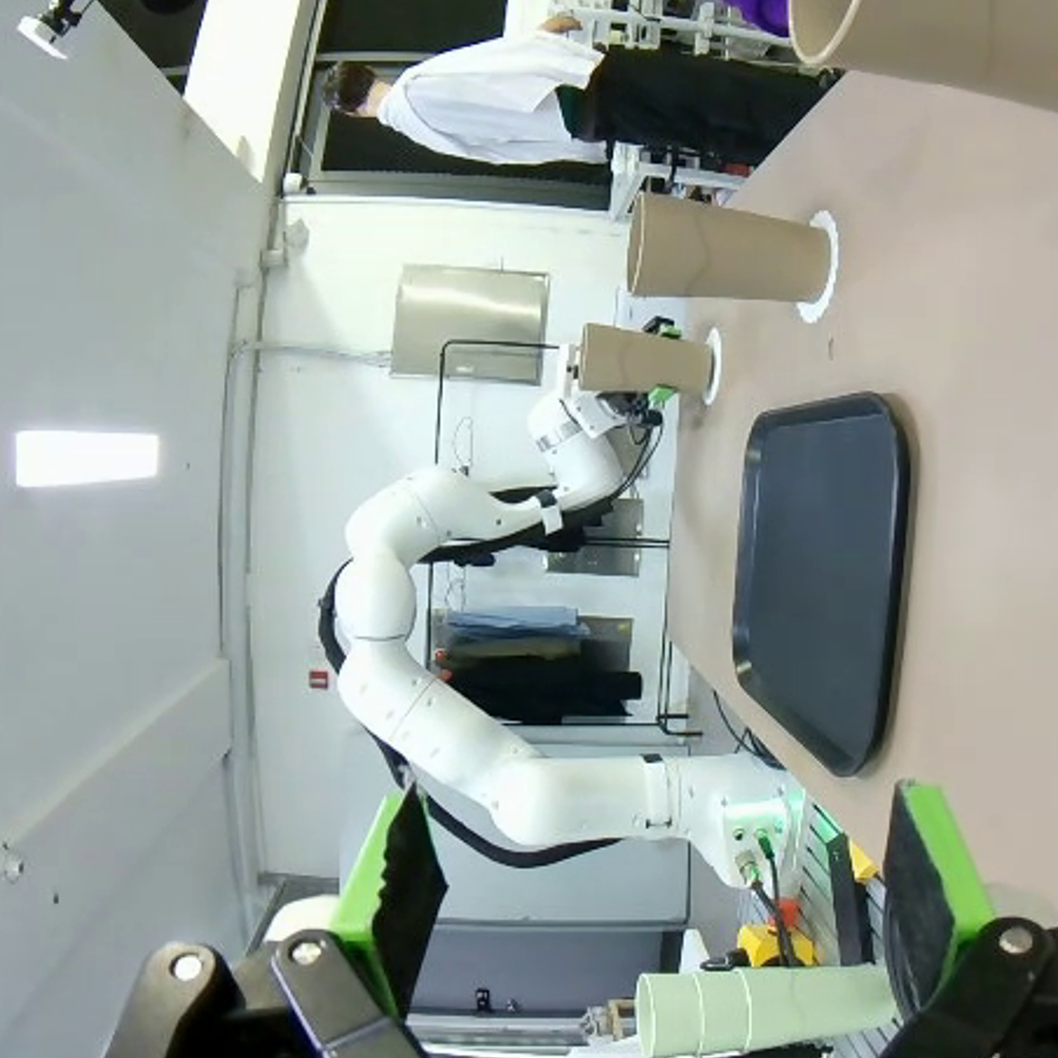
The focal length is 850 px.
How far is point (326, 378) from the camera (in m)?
4.151
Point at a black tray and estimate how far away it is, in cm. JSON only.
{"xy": [818, 595], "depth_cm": 65.3}
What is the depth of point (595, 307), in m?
4.374
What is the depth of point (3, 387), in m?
1.952
